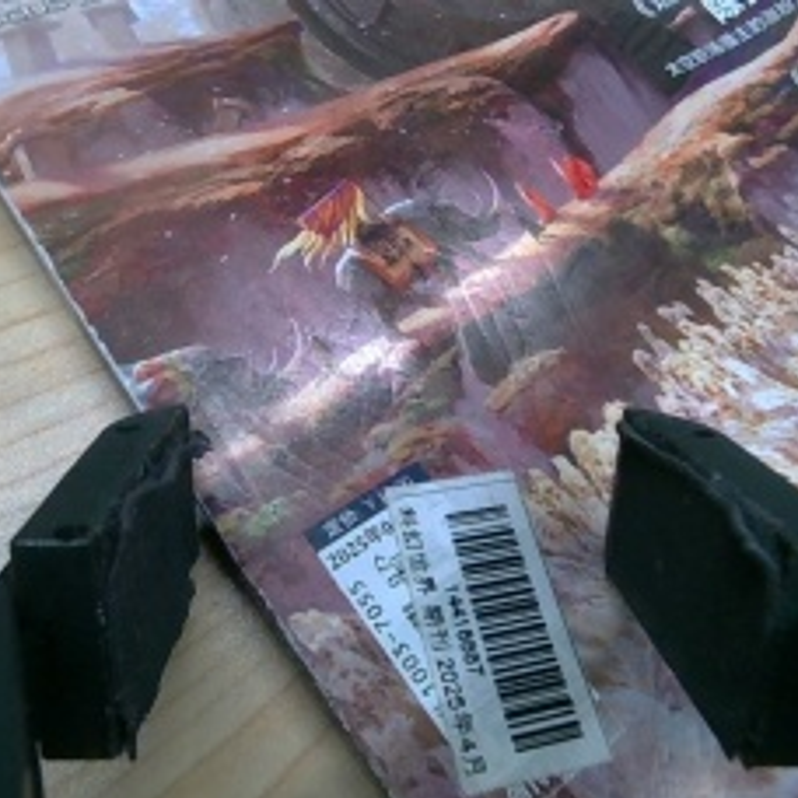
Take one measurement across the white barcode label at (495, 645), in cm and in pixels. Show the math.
Actual size ≈ 4.2 cm
Edge pixels: (445, 483), (538, 780)
Size in the image = sqrt((538 - 445)^2 + (780 - 483)^2) = 311 px
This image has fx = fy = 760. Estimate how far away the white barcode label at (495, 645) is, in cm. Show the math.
Distance = focal length * actual size / size in the image = 760 * 4.2 / 311 = 10.3 cm
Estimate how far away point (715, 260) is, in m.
0.140
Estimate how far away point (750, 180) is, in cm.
15.0
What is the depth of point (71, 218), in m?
0.133
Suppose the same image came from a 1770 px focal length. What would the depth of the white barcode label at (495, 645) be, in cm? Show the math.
Distance = focal length * actual size / size in the image = 1770 * 4.2 / 311 = 23.9 cm
